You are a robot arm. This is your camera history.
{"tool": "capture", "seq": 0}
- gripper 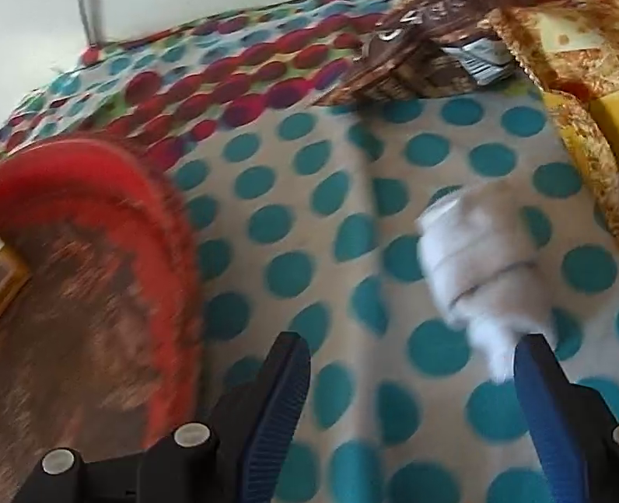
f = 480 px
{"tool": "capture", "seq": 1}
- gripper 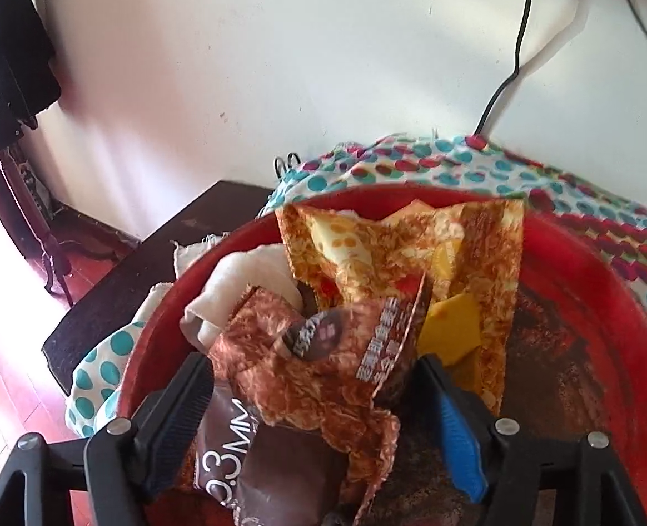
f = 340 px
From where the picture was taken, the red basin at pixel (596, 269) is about 19.0 cm away.
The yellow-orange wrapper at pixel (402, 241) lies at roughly 17.7 cm from the camera.
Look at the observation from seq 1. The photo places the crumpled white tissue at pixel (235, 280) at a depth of 18.6 cm.
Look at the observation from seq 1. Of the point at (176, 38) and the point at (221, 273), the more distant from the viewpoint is the point at (176, 38).
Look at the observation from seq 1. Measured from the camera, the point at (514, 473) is 5.4 cm away.
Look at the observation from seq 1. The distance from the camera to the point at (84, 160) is 100.1 cm.
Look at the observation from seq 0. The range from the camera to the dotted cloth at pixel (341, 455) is 14.6 cm.
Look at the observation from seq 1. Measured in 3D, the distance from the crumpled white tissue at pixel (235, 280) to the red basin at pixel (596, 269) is 24.8 cm.
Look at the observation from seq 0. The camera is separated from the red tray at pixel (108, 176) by 26.8 cm.
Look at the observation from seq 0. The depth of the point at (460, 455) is 14.7 cm.
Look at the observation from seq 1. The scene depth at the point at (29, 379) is 80.6 cm.
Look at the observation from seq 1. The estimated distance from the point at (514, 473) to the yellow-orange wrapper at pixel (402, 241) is 13.5 cm.
